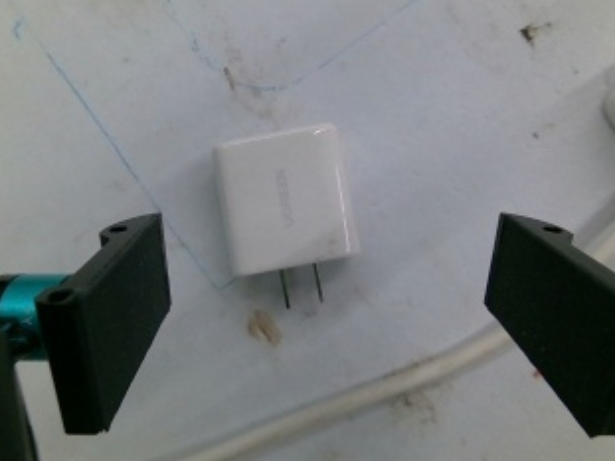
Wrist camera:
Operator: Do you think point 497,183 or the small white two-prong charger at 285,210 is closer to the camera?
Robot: the small white two-prong charger at 285,210
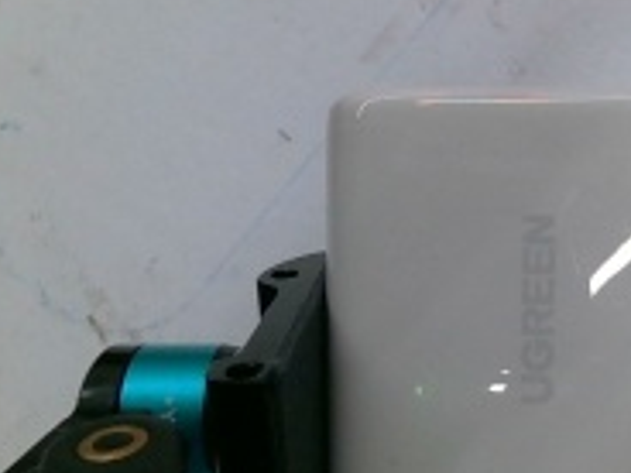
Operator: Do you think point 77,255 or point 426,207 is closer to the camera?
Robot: point 426,207
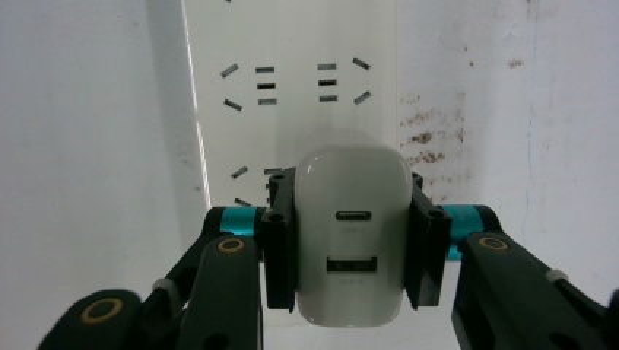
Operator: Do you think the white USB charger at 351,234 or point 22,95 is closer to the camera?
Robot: the white USB charger at 351,234
